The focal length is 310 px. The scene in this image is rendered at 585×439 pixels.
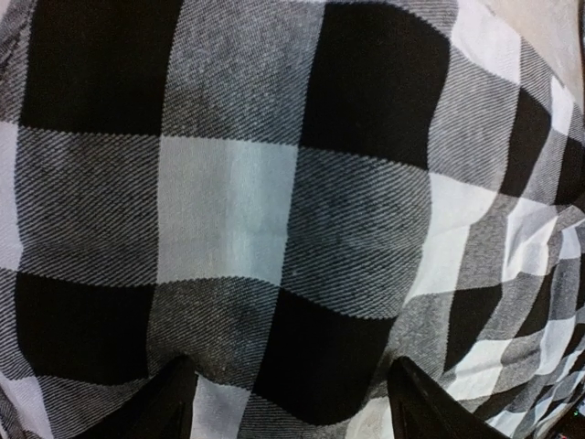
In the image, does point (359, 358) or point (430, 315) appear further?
point (430, 315)

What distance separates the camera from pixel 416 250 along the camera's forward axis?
8.9cm

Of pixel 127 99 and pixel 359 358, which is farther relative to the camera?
pixel 359 358

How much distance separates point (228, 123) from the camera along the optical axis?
0.251ft

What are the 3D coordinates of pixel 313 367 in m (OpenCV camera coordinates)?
(0.008, 0.048, 0.090)

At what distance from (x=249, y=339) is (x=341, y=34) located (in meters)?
0.094

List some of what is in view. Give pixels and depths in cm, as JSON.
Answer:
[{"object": "cloth", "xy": [274, 210], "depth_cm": 8.6}]

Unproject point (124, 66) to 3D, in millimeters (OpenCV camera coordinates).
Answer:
(-40, -36, 62)

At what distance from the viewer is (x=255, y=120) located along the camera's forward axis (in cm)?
7.9

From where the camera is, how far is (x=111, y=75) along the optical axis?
61mm

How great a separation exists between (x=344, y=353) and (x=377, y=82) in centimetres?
8.0

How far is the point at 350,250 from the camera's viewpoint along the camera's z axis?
0.084m

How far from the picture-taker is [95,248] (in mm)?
70

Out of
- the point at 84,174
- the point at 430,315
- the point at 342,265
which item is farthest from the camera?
the point at 430,315

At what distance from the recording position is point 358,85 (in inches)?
3.01

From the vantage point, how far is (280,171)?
84 mm

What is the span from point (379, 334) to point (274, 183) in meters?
0.057
